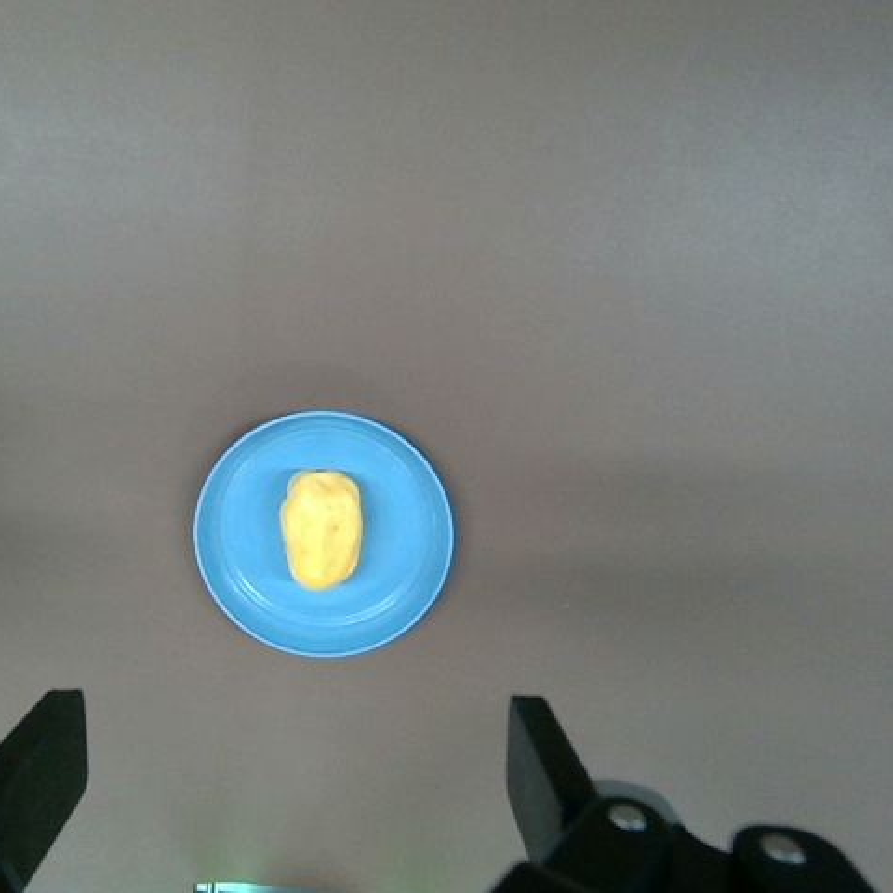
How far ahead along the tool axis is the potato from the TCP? Around 348 mm to go.
